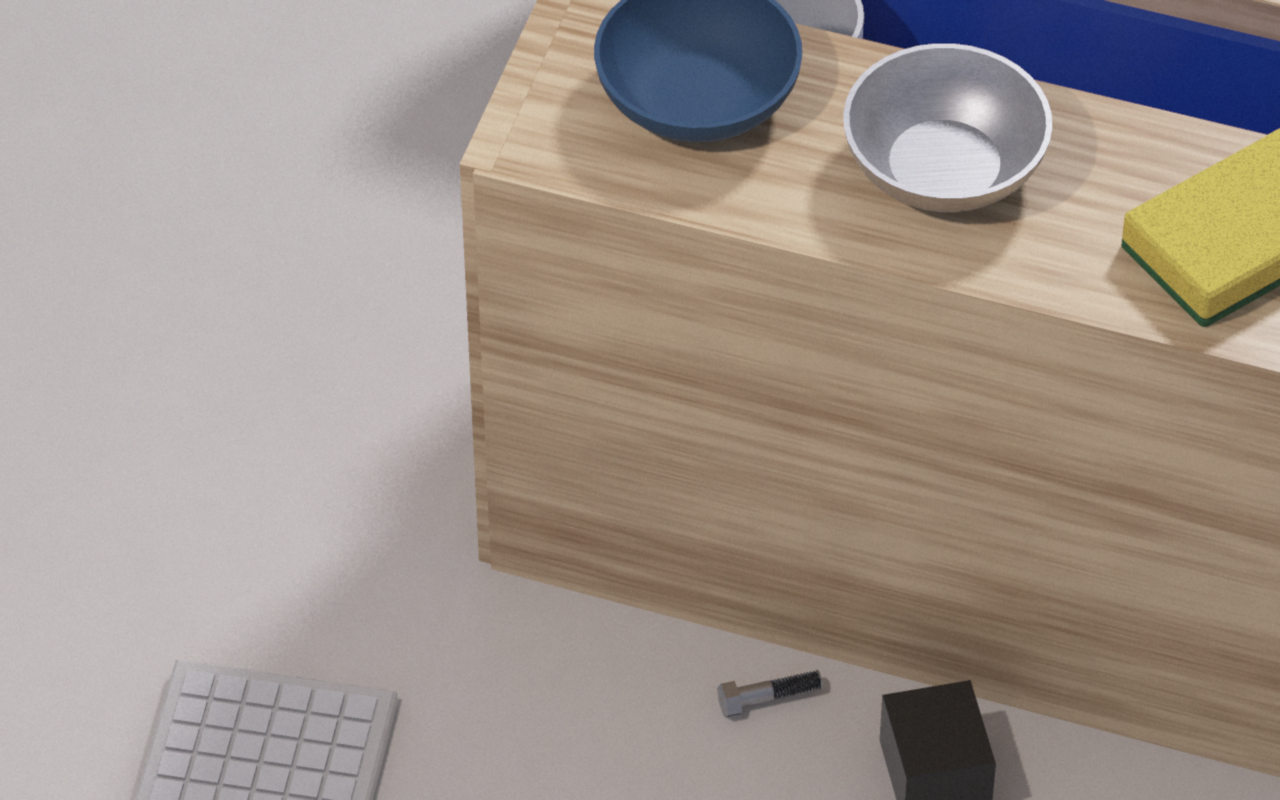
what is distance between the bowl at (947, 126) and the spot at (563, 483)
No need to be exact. Around 0.3 m.
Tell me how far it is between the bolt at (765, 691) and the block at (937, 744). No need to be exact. Around 0.1 m.
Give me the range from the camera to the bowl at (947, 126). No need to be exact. Around 2.5 m.
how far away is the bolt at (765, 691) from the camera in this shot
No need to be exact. Around 2.7 m.
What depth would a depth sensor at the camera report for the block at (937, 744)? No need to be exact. Around 2.7 m.
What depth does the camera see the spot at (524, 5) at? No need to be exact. Around 3.1 m.
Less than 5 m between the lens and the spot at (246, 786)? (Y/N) Y.
